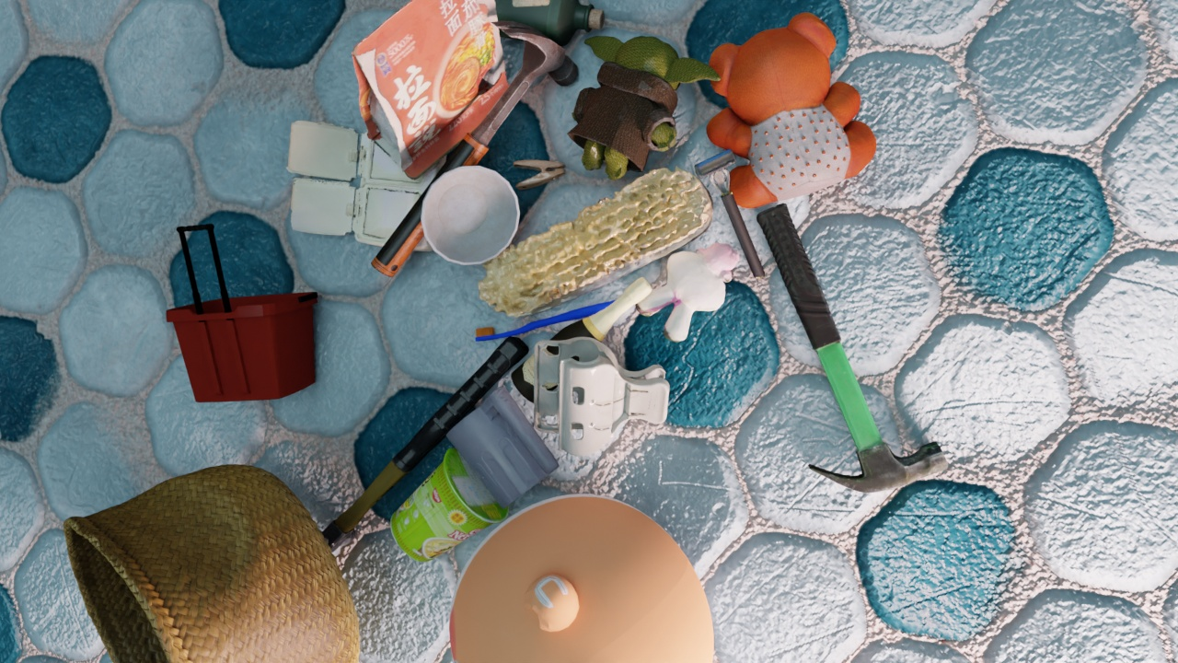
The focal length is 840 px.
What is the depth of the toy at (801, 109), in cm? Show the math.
Opposite edges: (752, 36), (814, 192)
Real span: about 17.3 cm
Span in the image = sqrt((814 - 752)^2 + (192 - 36)^2) = 168 px
Distance = focal length * real span / span in the image = 840 * 17.3 / 168 = 86.5 cm
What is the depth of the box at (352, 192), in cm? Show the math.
Opposite edges: (288, 152), (432, 180)
Real span: about 17.1 cm
Span in the image = sqrt((432 - 288)^2 + (180 - 152)^2) = 147 px
Distance = focal length * real span / span in the image = 840 * 17.1 / 147 = 97.7 cm
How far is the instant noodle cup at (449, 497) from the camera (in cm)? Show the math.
Opposite edges: (400, 548), (479, 479)
Real span: about 11.8 cm
Span in the image = sqrt((479 - 400)^2 + (548 - 479)^2) = 105 px
Distance = focal length * real span / span in the image = 840 * 11.8 / 105 = 94.4 cm
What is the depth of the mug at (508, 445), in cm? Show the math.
Opposite edges: (474, 408), (532, 488)
Real span: about 10.7 cm
Span in the image = sqrt((532 - 474)^2 + (488 - 408)^2) = 99 px
Distance = focal length * real span / span in the image = 840 * 10.7 / 99 = 90.8 cm
